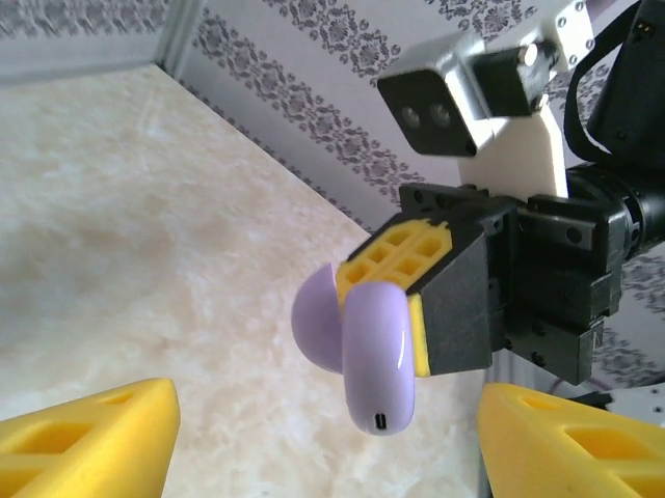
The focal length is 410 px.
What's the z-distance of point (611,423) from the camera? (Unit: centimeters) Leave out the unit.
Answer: 7.2
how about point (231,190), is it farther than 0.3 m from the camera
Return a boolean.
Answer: True
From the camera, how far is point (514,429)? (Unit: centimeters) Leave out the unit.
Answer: 7.6
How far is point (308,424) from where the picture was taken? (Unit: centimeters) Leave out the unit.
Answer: 38.8
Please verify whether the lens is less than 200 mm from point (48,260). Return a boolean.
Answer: False
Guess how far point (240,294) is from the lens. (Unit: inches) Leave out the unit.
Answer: 17.7
